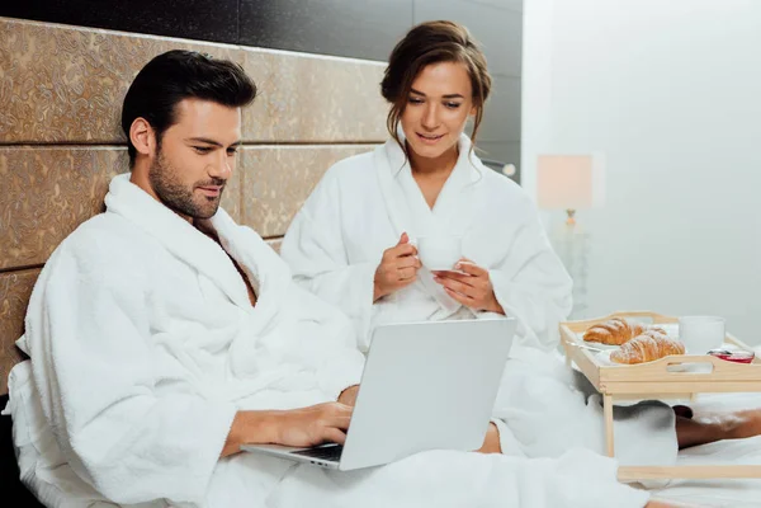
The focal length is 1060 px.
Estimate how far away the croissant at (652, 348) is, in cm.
232.2
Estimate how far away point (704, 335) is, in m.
2.45
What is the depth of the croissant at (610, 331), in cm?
254.1
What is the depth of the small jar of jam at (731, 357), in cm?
230.5
